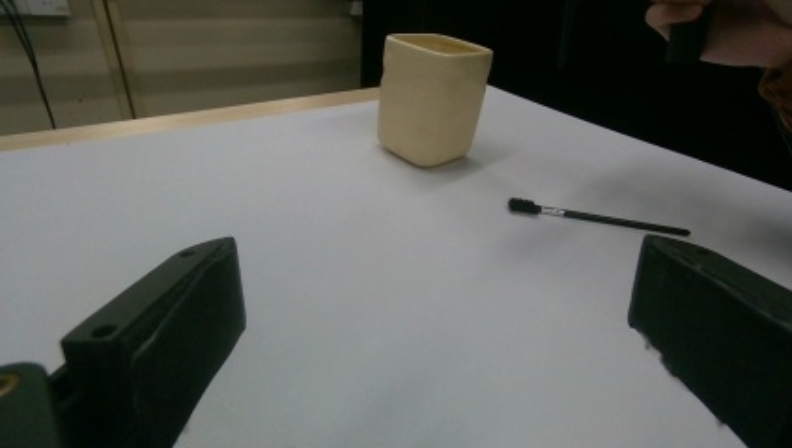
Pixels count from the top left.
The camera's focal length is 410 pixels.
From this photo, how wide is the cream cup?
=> about 0.098 m
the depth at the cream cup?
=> about 0.359 m
